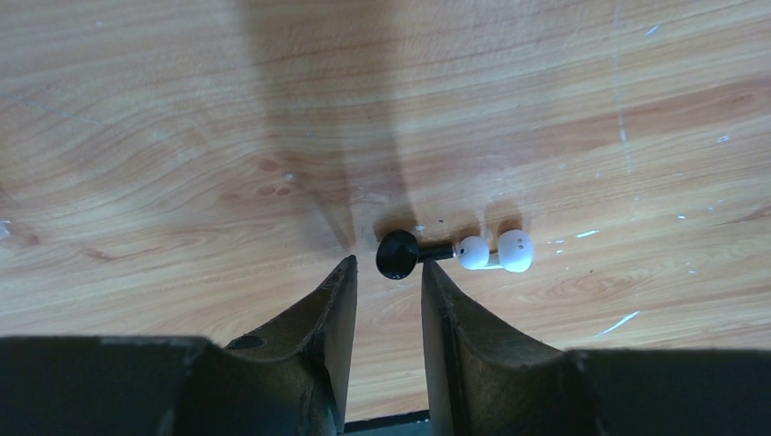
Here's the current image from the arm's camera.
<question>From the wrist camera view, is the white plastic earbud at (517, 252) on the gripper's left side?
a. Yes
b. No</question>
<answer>b. No</answer>
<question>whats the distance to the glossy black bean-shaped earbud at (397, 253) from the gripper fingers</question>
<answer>0.008 m</answer>
